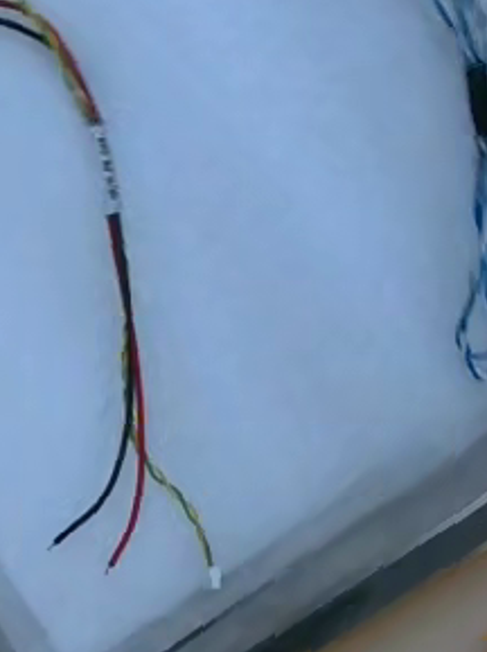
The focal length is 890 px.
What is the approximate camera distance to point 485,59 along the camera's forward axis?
247 millimetres

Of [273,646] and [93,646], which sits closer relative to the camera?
[273,646]

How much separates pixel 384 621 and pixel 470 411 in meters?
0.07

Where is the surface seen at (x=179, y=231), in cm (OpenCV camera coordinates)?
(-1.8, -2.5, 24.5)

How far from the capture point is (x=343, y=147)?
24.6 centimetres

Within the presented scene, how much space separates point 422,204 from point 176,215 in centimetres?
6.5

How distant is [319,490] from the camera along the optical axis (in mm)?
250

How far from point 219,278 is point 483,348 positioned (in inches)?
2.87

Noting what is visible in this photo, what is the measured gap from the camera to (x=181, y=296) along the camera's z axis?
9.69 inches

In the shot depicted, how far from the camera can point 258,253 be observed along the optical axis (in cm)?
24.6

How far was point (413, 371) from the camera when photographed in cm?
25.0

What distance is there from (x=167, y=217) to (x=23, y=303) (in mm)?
46

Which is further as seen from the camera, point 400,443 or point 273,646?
point 400,443

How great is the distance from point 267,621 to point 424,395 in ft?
0.24

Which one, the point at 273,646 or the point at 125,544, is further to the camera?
the point at 125,544

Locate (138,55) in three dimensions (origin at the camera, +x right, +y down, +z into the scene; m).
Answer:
(-0.028, -0.071, 0.242)

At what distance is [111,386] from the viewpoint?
246 millimetres

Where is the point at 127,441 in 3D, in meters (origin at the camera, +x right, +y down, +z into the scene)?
(-0.033, 0.032, 0.247)

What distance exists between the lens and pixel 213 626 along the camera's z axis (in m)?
0.24

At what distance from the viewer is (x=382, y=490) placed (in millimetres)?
249

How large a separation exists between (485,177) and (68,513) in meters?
0.14
